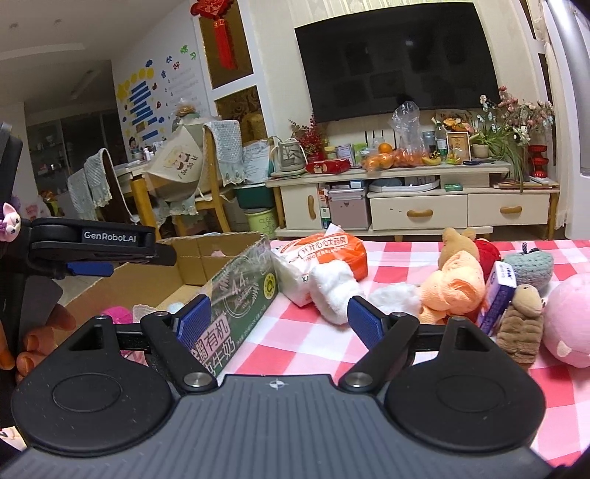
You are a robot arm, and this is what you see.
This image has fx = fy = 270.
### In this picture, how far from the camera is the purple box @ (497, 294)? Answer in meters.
0.20

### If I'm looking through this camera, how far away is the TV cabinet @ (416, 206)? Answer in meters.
1.22

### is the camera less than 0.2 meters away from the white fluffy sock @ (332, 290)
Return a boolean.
false

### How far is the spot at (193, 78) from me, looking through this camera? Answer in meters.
1.90

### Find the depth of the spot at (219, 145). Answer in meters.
1.52

